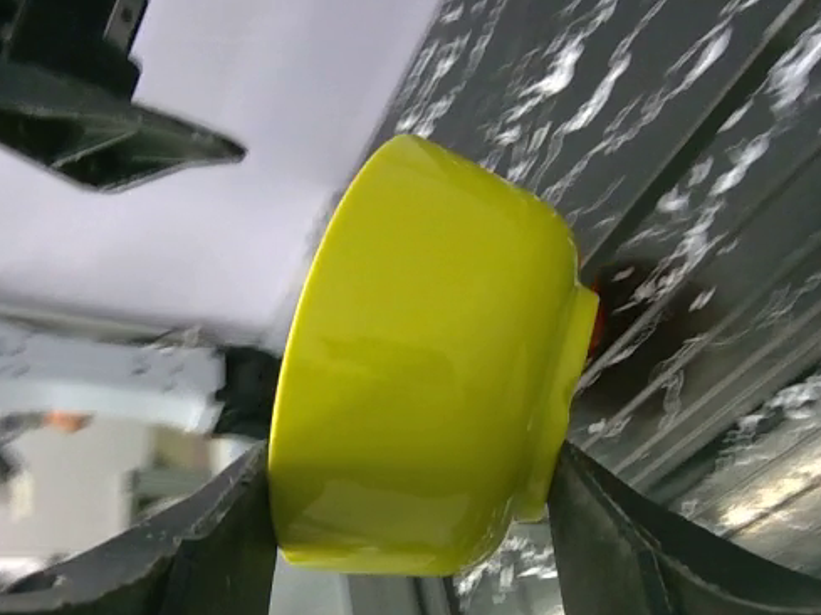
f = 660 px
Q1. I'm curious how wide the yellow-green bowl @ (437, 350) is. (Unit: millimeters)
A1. ~57 millimetres

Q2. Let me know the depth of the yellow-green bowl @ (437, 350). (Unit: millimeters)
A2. ~120 millimetres

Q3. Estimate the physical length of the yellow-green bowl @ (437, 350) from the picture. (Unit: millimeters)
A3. ~88 millimetres

